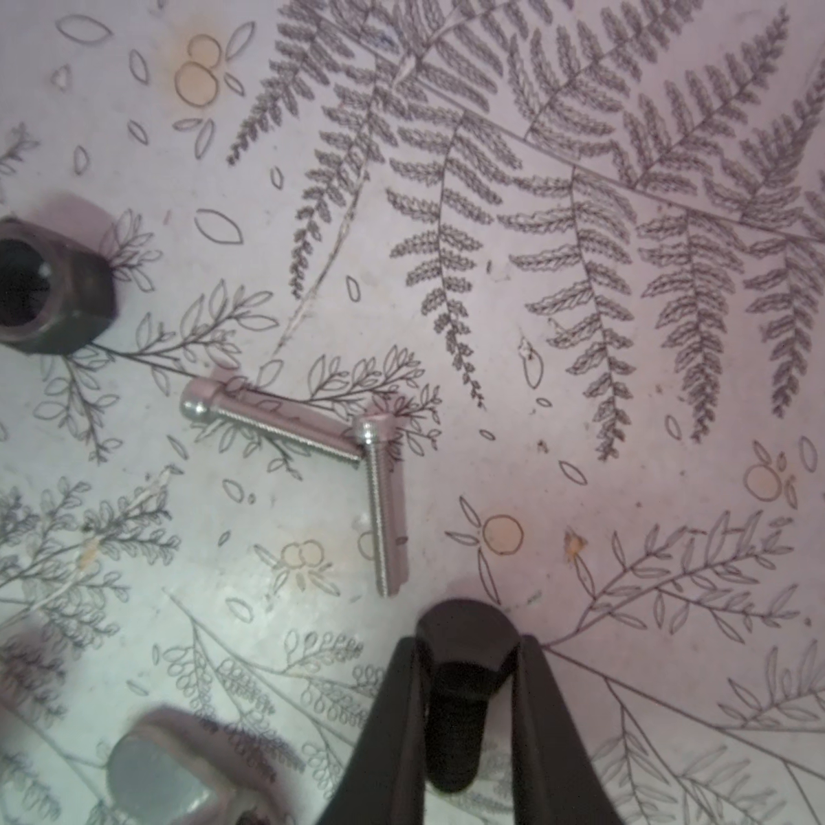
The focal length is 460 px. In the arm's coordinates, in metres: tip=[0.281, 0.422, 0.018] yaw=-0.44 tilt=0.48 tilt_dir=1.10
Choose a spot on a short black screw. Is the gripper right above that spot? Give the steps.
Short black screw: at (462, 713)
Where the gripper would land: (473, 655)
Gap right in the image ≈ -0.002 m
Gap up in the image ≈ 0.005 m, after correcting for the viewing angle (in raw pixels, the point is below the landing spot)
Image right, in the arm's axes = (cos(yaw), sin(yaw)) = (cos(-0.44), sin(-0.44)) = (0.905, -0.426)
Image up, in the arm's axes = (-sin(yaw), cos(yaw)) = (0.426, 0.905)
Move = gap right · image right + gap up · image up = -0.002 · (0.905, -0.426) + 0.005 · (0.426, 0.905) = (0.000, 0.005) m
New position = tip + move = (0.281, 0.422) + (0.000, 0.005) = (0.281, 0.427) m
Length of the move = √(0.000² + 0.005²) = 0.005 m
Lined up (within 0.02 m)? 0.005 < 0.02, so yes
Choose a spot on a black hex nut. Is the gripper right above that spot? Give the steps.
Black hex nut: at (32, 286)
Where the gripper would land: (473, 655)
Gap right in the image ≈ -0.090 m
Gap up in the image ≈ 0.072 m
Image right, in the arm's axes = (cos(yaw), sin(yaw)) = (cos(-0.44), sin(-0.44)) = (0.905, -0.426)
Image up, in the arm's axes = (-sin(yaw), cos(yaw)) = (0.426, 0.905)
Move = gap right · image right + gap up · image up = -0.090 · (0.905, -0.426) + 0.072 · (0.426, 0.905) = (-0.051, 0.103) m
New position = tip + move = (0.281, 0.422) + (-0.051, 0.103) = (0.230, 0.525) m
Length of the move = √((-0.051)² + 0.103²) = 0.115 m
Lined up (within 0.02 m)? 0.115 ≥ 0.02, so no
